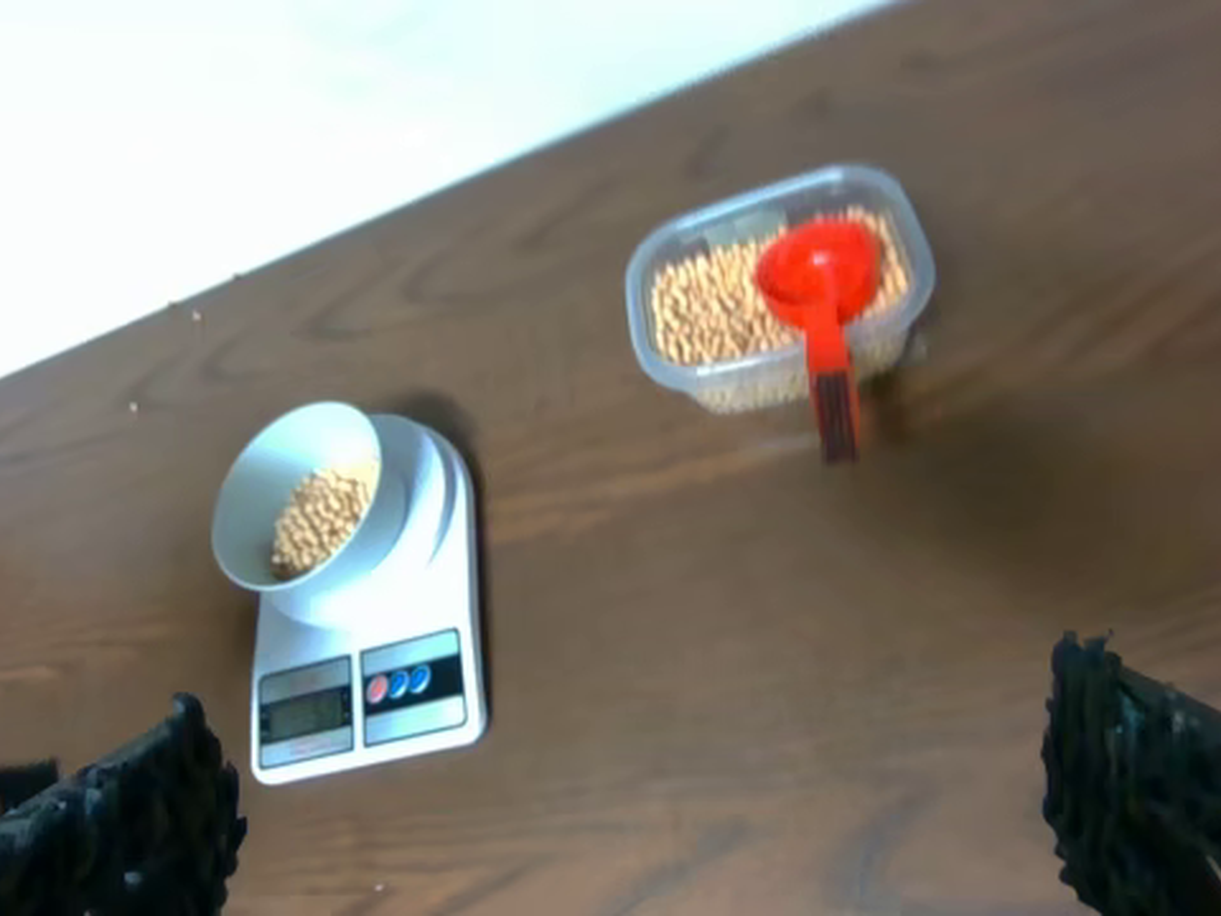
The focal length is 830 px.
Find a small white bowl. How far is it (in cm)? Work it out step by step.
Pixel: (319, 436)
Edges: (236, 581), (378, 439)
Size in the image = sqrt((378 - 236)**2 + (581 - 439)**2) = 201 px
Real size ~ 11.6 cm
Distance = focal length * real size / size in the image = 830 * 11.6 / 201 = 47.9 cm
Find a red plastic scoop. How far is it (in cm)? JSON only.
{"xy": [822, 258], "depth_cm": 44.2}
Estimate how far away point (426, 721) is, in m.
0.46
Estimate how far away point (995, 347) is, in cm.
45.4
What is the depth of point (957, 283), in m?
0.48
